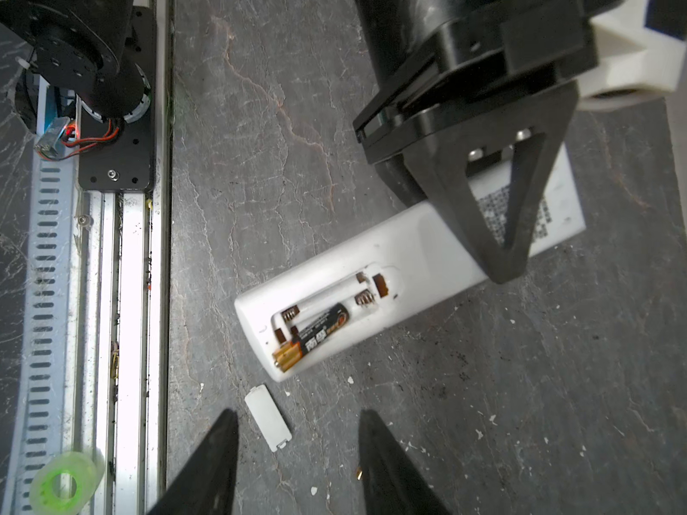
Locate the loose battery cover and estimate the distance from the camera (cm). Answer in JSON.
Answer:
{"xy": [267, 416], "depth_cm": 29.3}

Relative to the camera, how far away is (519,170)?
147 millimetres

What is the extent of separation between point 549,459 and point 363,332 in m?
0.390

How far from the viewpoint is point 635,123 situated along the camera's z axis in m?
0.491

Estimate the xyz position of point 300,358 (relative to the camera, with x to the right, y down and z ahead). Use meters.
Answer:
(-0.022, 0.046, 0.139)

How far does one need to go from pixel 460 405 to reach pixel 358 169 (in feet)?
0.956

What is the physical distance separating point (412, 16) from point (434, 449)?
383 mm

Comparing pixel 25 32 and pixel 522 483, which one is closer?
pixel 25 32

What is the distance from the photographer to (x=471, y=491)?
0.358 m

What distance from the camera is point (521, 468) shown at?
0.380 metres

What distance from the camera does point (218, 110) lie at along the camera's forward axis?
31.9 centimetres

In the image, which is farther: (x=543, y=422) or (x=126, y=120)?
(x=543, y=422)

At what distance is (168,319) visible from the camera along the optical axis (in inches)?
11.37

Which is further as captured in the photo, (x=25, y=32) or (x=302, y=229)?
(x=302, y=229)

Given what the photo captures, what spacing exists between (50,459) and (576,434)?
1.935ft

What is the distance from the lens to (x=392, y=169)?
165mm

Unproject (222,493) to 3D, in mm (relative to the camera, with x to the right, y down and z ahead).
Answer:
(-26, 47, 58)

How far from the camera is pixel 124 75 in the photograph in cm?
24.7
